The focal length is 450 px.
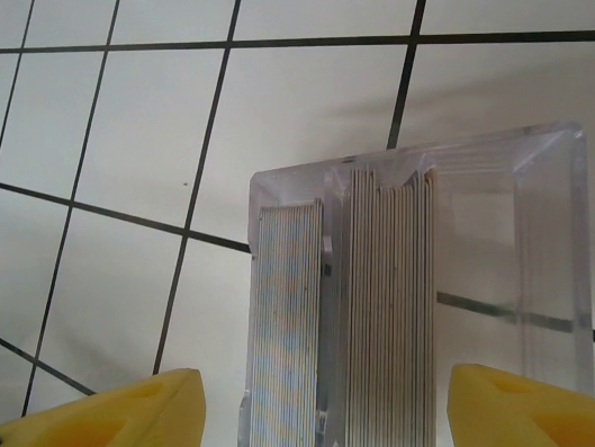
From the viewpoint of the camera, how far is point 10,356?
294mm

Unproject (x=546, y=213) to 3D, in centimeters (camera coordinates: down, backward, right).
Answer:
(-0.3, -14.9, 8.6)

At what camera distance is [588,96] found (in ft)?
0.48

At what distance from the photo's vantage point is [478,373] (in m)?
0.08

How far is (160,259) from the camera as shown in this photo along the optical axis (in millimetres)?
237

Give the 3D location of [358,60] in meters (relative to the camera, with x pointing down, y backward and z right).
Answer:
(-0.071, -0.193, 0.027)

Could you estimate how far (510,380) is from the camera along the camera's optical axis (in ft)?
0.26

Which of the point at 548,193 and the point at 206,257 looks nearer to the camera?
the point at 548,193

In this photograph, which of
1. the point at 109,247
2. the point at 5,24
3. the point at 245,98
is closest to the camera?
the point at 245,98

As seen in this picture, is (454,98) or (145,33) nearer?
(454,98)

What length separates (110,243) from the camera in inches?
10.17

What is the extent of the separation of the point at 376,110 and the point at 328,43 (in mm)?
42

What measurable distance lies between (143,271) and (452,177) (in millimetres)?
167

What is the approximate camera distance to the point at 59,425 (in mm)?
70

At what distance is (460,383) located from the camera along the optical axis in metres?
0.08

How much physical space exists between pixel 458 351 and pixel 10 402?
0.28 m
